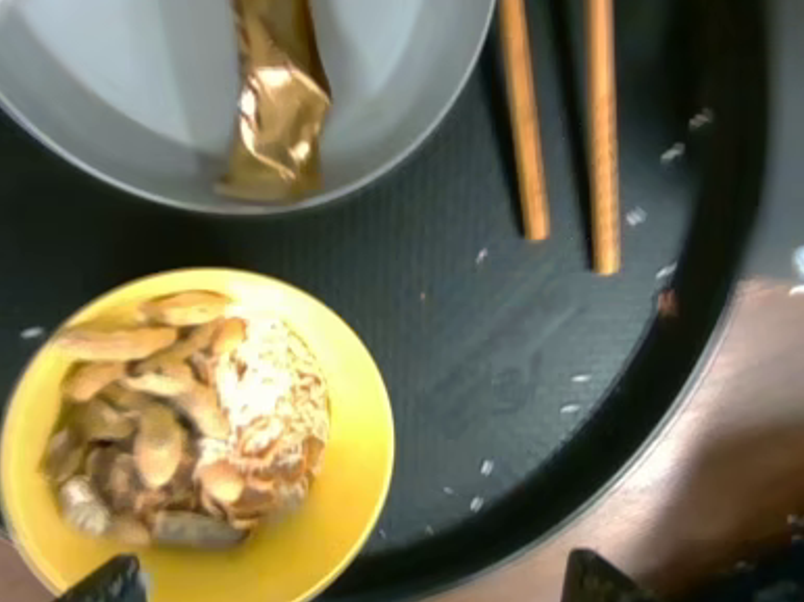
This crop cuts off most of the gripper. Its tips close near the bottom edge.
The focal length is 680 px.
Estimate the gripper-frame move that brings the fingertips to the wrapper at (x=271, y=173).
2.9 cm left / 2.6 cm up / 15.8 cm forward
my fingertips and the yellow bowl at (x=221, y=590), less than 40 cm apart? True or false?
true
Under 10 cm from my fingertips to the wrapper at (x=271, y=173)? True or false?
false
